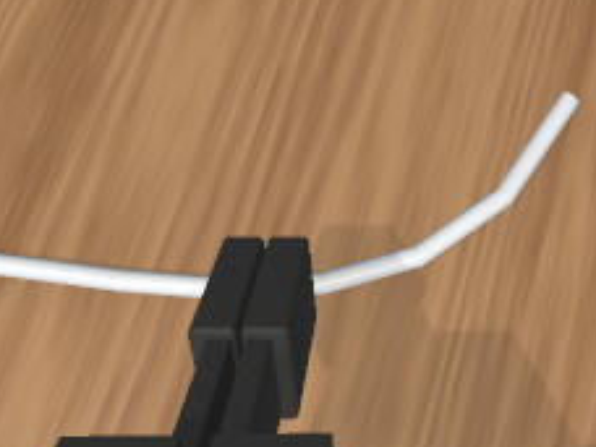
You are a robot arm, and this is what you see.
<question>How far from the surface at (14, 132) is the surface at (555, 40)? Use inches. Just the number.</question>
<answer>4.6</answer>
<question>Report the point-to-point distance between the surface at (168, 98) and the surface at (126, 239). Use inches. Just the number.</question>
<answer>1.3</answer>
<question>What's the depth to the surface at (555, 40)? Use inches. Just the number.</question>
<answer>6.8</answer>
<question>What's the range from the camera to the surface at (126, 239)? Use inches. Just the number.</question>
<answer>6.9</answer>
